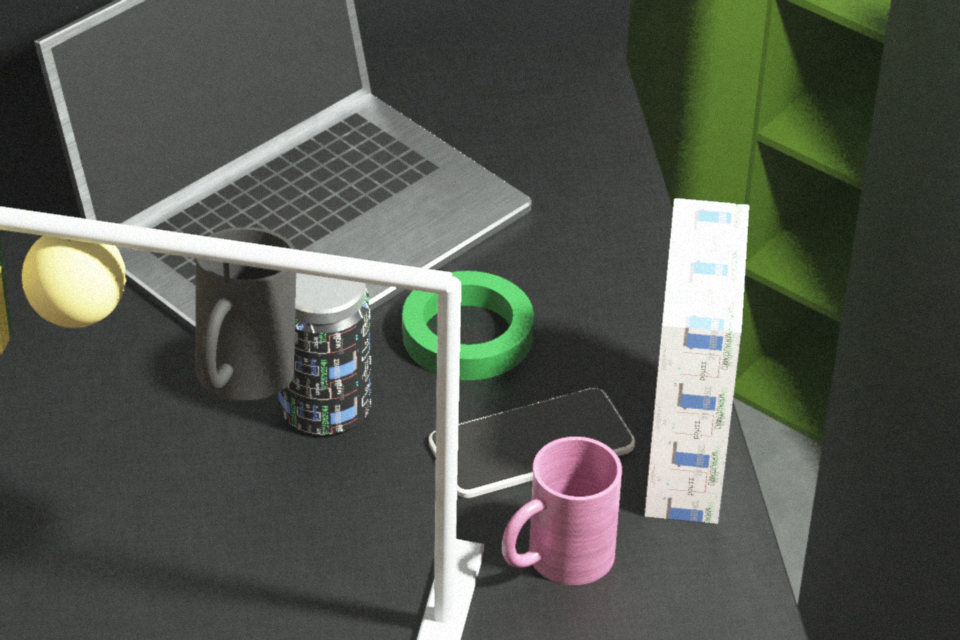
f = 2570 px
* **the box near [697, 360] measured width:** 0.06 meters
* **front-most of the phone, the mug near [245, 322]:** the mug
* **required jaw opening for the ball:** 0.07 meters
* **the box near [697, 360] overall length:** 0.25 meters
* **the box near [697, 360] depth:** 1.90 meters
